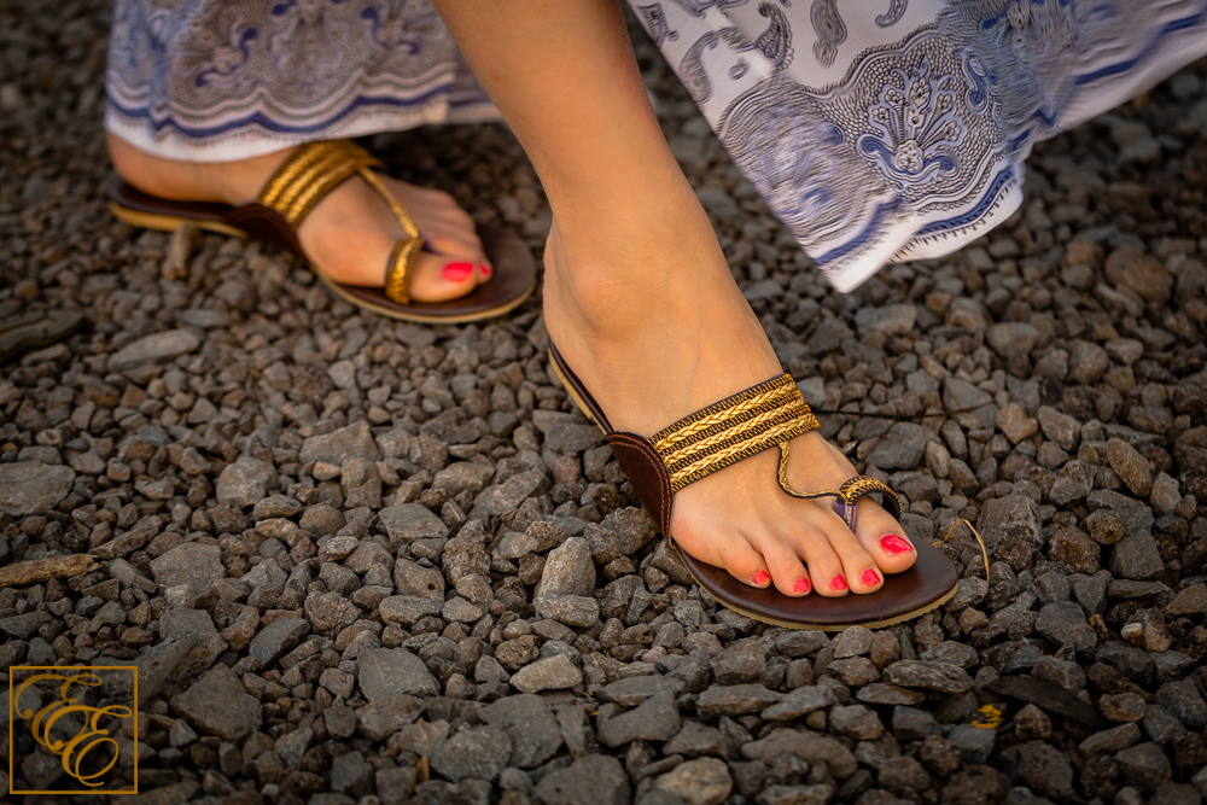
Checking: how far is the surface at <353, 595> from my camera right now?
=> Seen from the camera, the surface at <353, 595> lies at a depth of 54.5 centimetres.
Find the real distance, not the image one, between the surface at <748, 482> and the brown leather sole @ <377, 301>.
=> Straight-line distance, the surface at <748, 482> to the brown leather sole @ <377, 301>: 24.6 centimetres.
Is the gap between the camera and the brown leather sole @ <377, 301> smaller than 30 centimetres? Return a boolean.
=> False
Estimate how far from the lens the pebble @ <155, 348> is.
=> Relative to the camera, the pebble @ <155, 348> sits at a depth of 66.9 centimetres.
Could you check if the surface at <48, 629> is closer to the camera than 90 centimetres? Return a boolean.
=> True
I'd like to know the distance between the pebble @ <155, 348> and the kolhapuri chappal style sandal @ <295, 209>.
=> The kolhapuri chappal style sandal @ <295, 209> lies at a distance from the pebble @ <155, 348> of about 10.4 centimetres.
